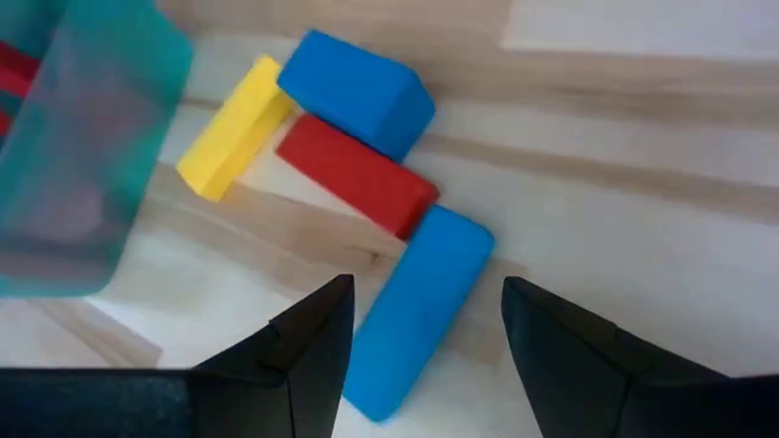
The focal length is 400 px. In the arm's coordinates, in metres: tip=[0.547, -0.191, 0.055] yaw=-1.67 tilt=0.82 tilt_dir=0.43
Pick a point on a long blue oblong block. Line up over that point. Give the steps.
Long blue oblong block: pixel (419, 307)
Where the gripper would land: (462, 303)
Error right in the picture ≈ -0.013 m
Error up in the picture ≈ 0.000 m
Picture right, in the arm's axes = (cos(yaw), sin(yaw)) = (cos(-1.67), sin(-1.67)) = (-0.099, -0.995)
Picture up, in the arm's axes = (-sin(yaw), cos(yaw)) = (0.995, -0.099)
Move = error right × picture right + error up × picture up = -0.013 × (-0.099, -0.995) + 0.000 × (0.995, -0.099) = (0.001, 0.013) m
New position = tip + move = (0.547, -0.191) + (0.001, 0.013) = (0.548, -0.178) m
Length of the move = √(0.001² + 0.013²) = 0.013 m
Lined up to begin with (within 0.02 m)? 0.013 < 0.02, so yes
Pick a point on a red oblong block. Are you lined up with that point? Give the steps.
Red oblong block: pixel (356, 175)
Where the gripper would land: (462, 303)
Error right in the picture ≈ -0.037 m
Error up in the picture ≈ 0.053 m
Picture right, in the arm's axes = (cos(yaw), sin(yaw)) = (cos(-1.67), sin(-1.67)) = (-0.099, -0.995)
Picture up, in the arm's axes = (-sin(yaw), cos(yaw)) = (0.995, -0.099)
Move = error right × picture right + error up × picture up = -0.037 × (-0.099, -0.995) + 0.053 × (0.995, -0.099) = (0.056, 0.032) m
New position = tip + move = (0.547, -0.191) + (0.056, 0.032) = (0.603, -0.159) m
Length of the move = √(0.056² + 0.032²) = 0.064 m
Lined up (within 0.02 m)? 0.064 ≥ 0.02, so no
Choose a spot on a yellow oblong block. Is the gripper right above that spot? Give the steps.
Yellow oblong block: pixel (233, 127)
Where the gripper would land: (462, 303)
Error right in the picture ≈ -0.106 m
Error up in the picture ≈ 0.092 m
Picture right, in the arm's axes = (cos(yaw), sin(yaw)) = (cos(-1.67), sin(-1.67)) = (-0.099, -0.995)
Picture up, in the arm's axes = (-sin(yaw), cos(yaw)) = (0.995, -0.099)
Move = error right × picture right + error up × picture up = -0.106 × (-0.099, -0.995) + 0.092 × (0.995, -0.099) = (0.102, 0.096) m
New position = tip + move = (0.547, -0.191) + (0.102, 0.096) = (0.649, -0.095) m
Length of the move = √(0.102² + 0.096²) = 0.140 m
Lined up (within 0.02 m)? 0.140 ≥ 0.02, so no
